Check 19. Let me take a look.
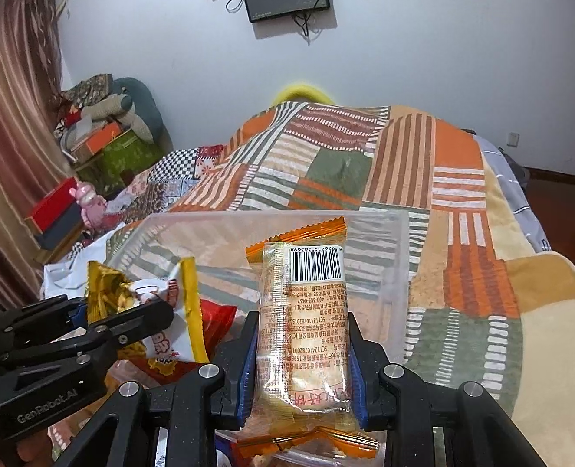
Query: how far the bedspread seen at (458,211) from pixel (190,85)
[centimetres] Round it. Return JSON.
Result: {"value_cm": 156}
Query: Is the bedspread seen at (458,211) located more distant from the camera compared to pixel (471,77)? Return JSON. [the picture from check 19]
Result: {"value": false}
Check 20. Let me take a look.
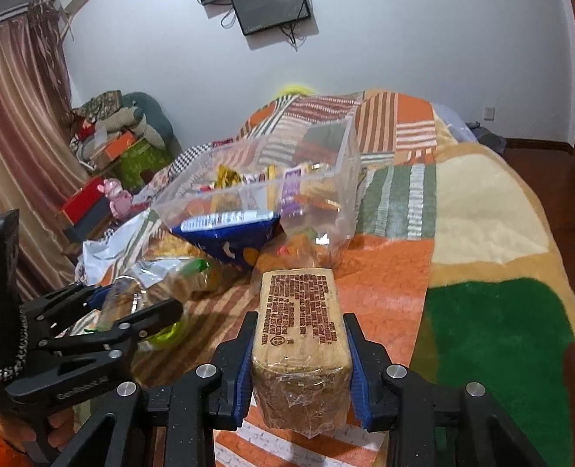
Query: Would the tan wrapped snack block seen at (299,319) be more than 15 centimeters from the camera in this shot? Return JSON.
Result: {"value": false}
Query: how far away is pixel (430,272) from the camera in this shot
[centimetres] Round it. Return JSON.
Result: {"value_cm": 20}
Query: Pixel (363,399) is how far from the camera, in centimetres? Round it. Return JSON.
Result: {"value_cm": 7}
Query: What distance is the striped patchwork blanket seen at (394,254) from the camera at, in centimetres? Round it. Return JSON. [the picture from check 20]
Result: {"value_cm": 24}
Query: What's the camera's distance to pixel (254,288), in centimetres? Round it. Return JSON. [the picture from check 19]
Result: {"value_cm": 25}
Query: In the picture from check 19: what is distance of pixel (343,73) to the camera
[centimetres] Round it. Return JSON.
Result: {"value_cm": 119}
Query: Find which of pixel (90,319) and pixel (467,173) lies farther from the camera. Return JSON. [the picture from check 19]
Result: {"value": "pixel (467,173)"}
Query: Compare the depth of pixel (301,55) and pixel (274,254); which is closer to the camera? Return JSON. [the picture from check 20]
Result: {"value": "pixel (274,254)"}
